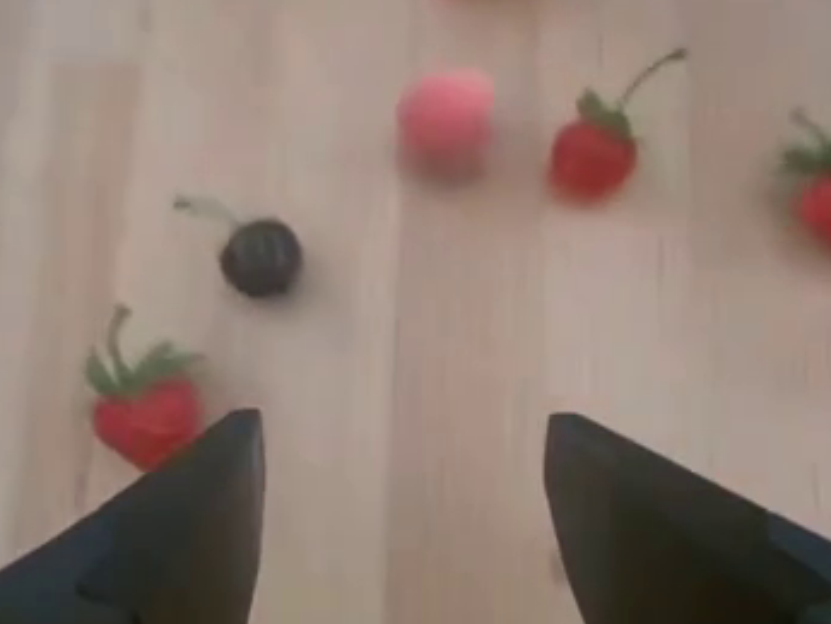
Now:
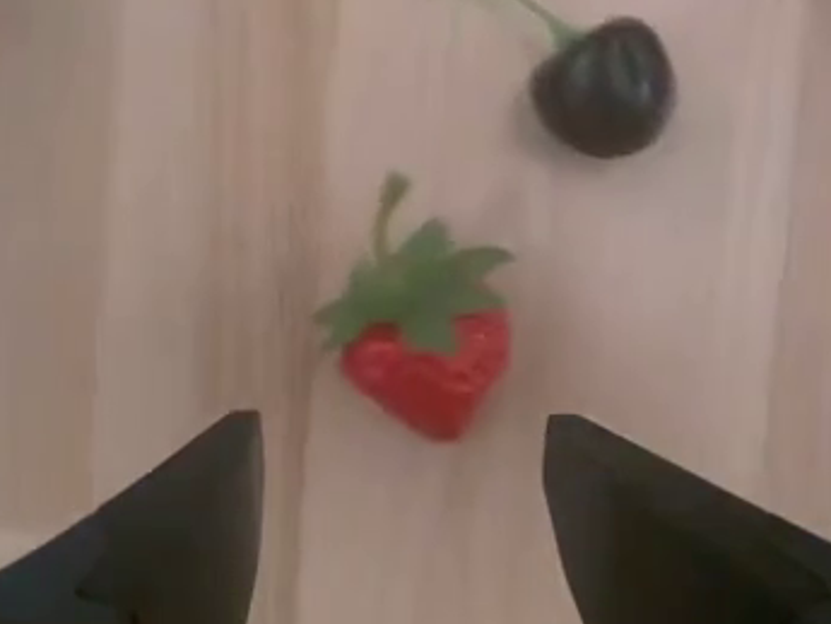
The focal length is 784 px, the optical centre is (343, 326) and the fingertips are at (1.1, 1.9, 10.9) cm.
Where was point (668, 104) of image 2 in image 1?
[299, 268]
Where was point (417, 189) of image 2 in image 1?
[137, 315]
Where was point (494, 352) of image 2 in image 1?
[180, 411]
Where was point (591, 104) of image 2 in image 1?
[247, 268]
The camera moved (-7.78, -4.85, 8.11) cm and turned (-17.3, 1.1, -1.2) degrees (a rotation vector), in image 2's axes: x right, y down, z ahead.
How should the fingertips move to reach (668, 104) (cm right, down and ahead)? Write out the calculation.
Same point in image 1: (299, 268)
Lens distortion: small
With the camera's turn undone = (299, 268) rotated by (17.3, -1.1, 1.2) degrees = (284, 15)
Shift in x = 284 - 668 = -384 px
Pixels from centre = 284 - 343 = -59 px
Depth = (focal length * move right - pixels from centre * move ahead) / shift = (784 * (-7.78) - (-59) * 8.11) / (-384) = (-6099.52 - (-478.49)) / (-384) = -5621.03 / (-384) = 14.6 cm
Right of the camera = (x - centre x) * depth / focal length = (668 - 343) * 14.6 / 784 = 6.1 cm
Down from the camera = (y - centre y) * depth / focal length = (104 - 326) * 14.6 / 784 = -4.1 cm
From the fingertips = (right, down, depth) - fingertips = (6.1, -4.1, 14.6) - (1.1, 1.9, 10.9) = (5.0, -6.0, 3.7) cm
Between the fingers? no
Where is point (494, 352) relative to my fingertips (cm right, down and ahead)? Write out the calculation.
Same point in image 1: (180, 411)
Lens distortion: small
With the camera's turn undone = (180, 411) rotated by (17.3, -1.1, 1.2) degrees = (162, 168)
Shift in x = 162 - 494 = -332 px
Pixels from centre = 162 - 343 = -181 px
Depth = (focal length * move right - pixels from centre * move ahead) / shift = (784 * (-7.78) - (-181) * 8.11) / (-332) = (-6099.52 - (-1467.91)) / (-332) = -4631.61 / (-332) = 14.0 cm
Right of the camera = (x - centre x) * depth / focal length = (494 - 343) * 14.0 / 784 = 2.7 cm
Down from the camera = (y - centre y) * depth / focal length = (352 - 326) * 14.0 / 784 = 0.5 cm
From the fingertips = (right, down, depth) - fingertips = (2.7, 0.5, 14.0) - (1.1, 1.9, 10.9) = (1.6, -1.4, 3.1) cm
Between the fingers? no
